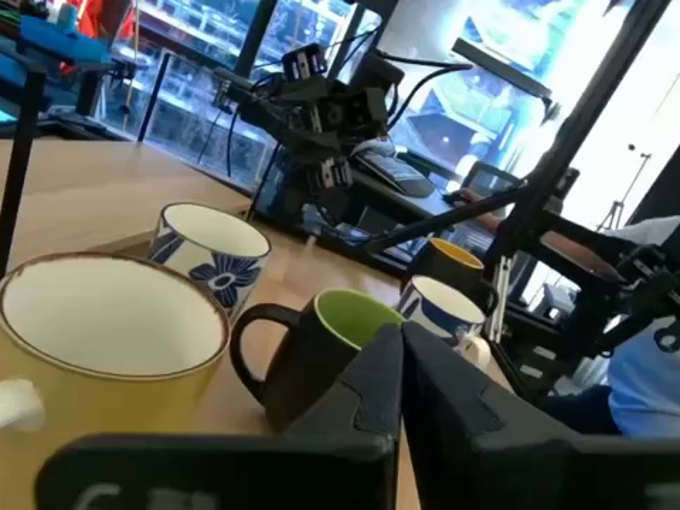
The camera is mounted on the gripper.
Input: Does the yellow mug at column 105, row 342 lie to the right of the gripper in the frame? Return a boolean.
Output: False
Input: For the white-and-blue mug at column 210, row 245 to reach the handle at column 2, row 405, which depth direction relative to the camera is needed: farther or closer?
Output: Closer.
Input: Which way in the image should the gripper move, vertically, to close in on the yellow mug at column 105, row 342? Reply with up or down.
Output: Down.
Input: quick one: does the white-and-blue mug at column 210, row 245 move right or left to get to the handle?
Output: Left.
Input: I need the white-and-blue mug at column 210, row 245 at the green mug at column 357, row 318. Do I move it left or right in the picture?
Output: Right.
